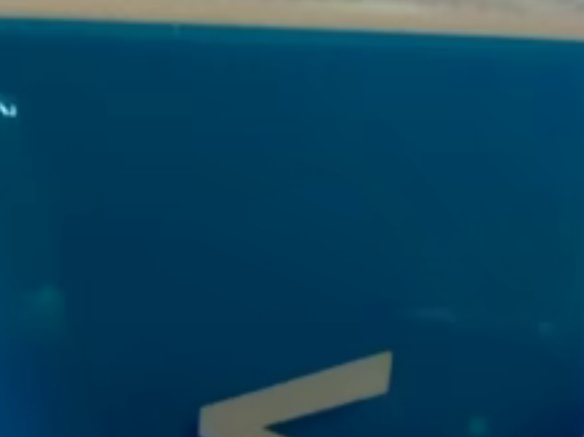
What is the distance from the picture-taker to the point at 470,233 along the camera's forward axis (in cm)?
5.0

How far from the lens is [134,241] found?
0.049 m

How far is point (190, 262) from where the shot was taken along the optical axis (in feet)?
0.163

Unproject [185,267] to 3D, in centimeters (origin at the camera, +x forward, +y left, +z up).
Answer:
(5.0, 0.6, -0.3)

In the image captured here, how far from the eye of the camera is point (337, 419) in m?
0.053

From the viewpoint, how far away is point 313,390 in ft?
0.173

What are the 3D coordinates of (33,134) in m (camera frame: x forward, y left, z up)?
(0.047, 0.014, 0.005)

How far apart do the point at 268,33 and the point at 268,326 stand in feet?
0.055

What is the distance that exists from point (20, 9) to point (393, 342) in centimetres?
2.8

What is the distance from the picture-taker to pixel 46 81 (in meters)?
0.046

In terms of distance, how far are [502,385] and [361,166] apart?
0.054 ft

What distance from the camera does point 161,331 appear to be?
51mm

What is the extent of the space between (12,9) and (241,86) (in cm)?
1.3

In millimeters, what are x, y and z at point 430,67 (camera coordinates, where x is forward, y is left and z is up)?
(48, -7, 8)

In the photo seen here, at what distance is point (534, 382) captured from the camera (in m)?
0.054

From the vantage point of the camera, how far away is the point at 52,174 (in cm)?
4.7
